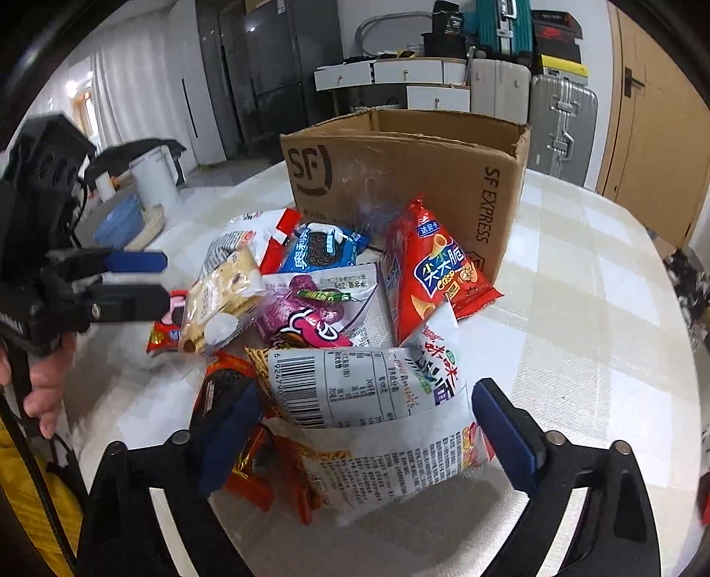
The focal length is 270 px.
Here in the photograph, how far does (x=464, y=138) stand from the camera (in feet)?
0.84

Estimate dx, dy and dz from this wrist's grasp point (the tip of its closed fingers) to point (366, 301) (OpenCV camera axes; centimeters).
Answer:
(-0.2, -4.0, 0.5)

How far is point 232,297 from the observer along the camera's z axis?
13.9 centimetres

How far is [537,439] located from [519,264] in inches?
7.75

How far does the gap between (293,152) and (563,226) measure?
0.32 metres

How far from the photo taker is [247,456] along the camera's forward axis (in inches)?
4.22

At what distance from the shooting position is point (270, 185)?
0.41 m

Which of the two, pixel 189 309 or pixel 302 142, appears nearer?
pixel 189 309

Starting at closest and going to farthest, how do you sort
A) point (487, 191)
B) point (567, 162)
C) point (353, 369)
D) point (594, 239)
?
point (353, 369) < point (487, 191) < point (594, 239) < point (567, 162)

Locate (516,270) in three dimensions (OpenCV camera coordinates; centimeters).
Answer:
(13.1, -3.3, 21.5)

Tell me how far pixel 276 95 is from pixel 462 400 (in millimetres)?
2402

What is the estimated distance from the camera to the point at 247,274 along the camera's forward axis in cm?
14.9

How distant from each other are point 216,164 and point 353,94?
2.10 m

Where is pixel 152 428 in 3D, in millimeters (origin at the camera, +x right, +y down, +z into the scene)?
(-160, 89, 140)

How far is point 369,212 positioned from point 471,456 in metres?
0.19

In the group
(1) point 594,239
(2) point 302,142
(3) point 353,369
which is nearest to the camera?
(3) point 353,369

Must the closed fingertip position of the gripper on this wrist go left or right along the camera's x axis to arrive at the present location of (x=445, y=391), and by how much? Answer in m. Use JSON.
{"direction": "right", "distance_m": 0.026}

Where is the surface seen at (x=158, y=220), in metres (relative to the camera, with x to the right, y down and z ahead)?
(-0.587, -0.245, 0.568)

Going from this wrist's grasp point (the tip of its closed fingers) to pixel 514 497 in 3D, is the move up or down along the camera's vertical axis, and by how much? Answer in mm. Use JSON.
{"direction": "down", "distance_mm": 64}

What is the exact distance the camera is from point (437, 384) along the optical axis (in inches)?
3.49

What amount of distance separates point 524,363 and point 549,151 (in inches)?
60.13

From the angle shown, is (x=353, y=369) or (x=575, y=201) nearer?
(x=353, y=369)

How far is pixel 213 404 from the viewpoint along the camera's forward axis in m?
0.12

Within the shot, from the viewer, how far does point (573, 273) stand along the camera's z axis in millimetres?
208

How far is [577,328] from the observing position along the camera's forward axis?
6.60 inches

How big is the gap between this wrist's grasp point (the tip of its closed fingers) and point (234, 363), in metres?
0.08
